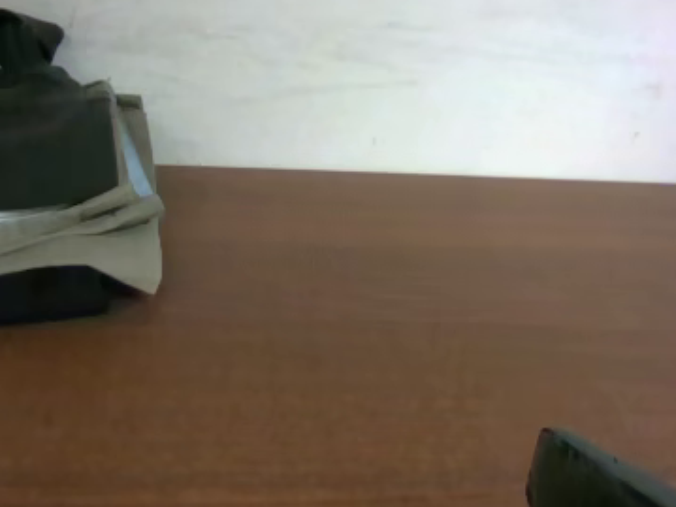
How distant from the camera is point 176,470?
11.60 inches

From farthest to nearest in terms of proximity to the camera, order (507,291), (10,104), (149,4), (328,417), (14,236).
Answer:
(149,4) → (507,291) → (10,104) → (14,236) → (328,417)

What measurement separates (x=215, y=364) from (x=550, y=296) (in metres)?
0.257

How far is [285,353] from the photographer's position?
0.384m

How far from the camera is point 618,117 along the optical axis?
65.5 cm

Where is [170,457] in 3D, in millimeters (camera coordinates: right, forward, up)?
(-85, 301, -103)

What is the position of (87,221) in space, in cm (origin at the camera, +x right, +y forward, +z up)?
(-17.5, 40.5, 2.2)

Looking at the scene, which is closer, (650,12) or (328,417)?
(328,417)

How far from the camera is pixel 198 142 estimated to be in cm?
60.4

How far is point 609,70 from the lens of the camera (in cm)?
62.7

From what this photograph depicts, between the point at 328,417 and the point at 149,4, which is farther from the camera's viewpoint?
the point at 149,4

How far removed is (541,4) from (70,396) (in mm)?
521

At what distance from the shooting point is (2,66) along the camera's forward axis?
456 millimetres

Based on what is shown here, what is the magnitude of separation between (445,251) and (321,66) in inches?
8.38

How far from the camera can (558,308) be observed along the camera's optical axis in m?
0.467

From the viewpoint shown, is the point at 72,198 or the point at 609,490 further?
the point at 72,198

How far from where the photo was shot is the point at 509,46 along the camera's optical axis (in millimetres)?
600

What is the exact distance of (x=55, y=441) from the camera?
0.973 feet

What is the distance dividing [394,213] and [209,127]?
0.658 feet

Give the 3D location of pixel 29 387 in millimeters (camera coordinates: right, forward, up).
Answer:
(-175, 325, -76)

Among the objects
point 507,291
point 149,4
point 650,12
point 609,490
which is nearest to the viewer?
point 609,490

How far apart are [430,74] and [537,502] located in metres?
0.547

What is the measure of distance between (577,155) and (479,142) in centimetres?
10.4
